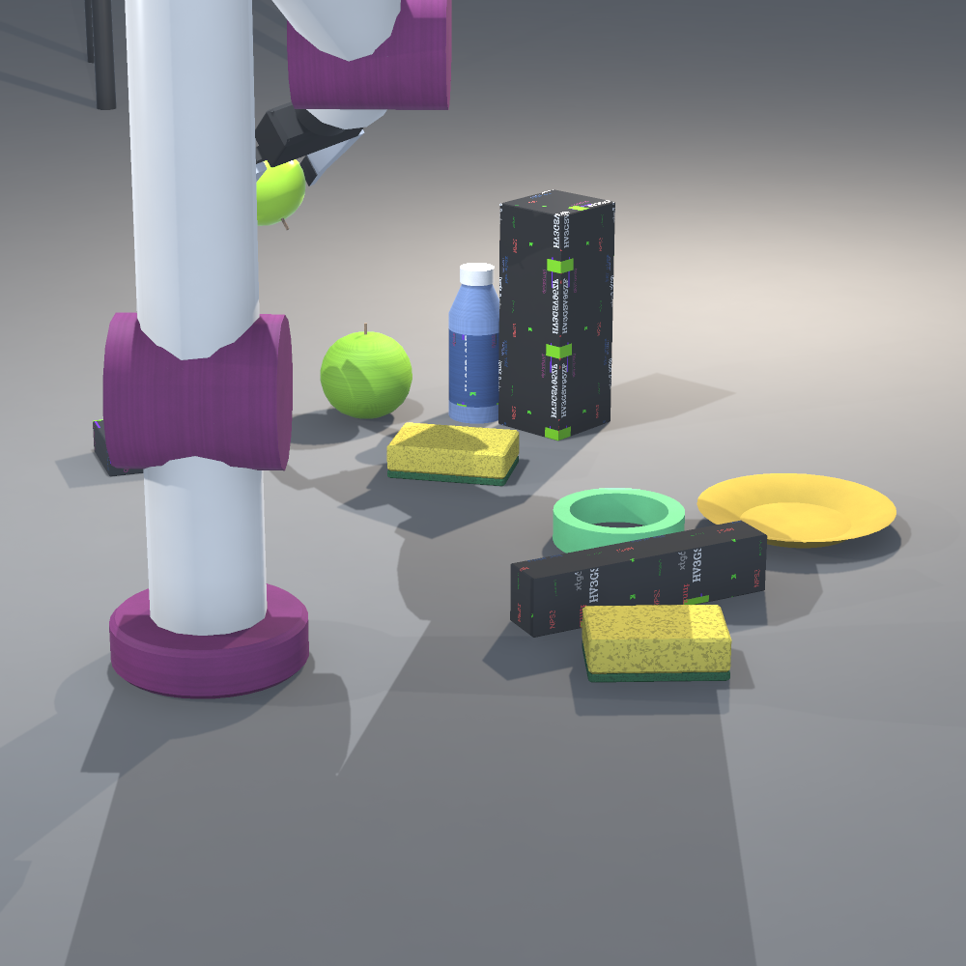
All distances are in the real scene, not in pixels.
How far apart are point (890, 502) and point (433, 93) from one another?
0.50 m

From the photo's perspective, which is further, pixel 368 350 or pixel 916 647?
pixel 368 350

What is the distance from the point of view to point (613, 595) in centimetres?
172.8

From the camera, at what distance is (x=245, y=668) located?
5.271ft

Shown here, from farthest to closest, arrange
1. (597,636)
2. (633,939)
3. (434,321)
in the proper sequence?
(434,321), (597,636), (633,939)

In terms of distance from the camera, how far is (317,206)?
2.92 meters

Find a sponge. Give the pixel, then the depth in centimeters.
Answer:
[656,643], 162.8 centimeters

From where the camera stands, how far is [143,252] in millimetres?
1553

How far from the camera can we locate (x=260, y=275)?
8.597 ft

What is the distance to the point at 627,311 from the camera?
8.180 feet

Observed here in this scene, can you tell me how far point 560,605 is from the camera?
170.9cm

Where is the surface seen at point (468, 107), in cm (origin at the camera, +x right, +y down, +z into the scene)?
(-2.0, -53.5, 349.4)

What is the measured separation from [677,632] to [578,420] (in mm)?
508

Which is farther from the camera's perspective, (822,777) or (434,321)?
(434,321)

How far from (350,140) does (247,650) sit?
0.50 metres

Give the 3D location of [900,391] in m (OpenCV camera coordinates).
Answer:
(0.383, -0.084, 2.243)

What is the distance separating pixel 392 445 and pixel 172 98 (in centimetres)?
55.4

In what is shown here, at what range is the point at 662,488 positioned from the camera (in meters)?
2.00
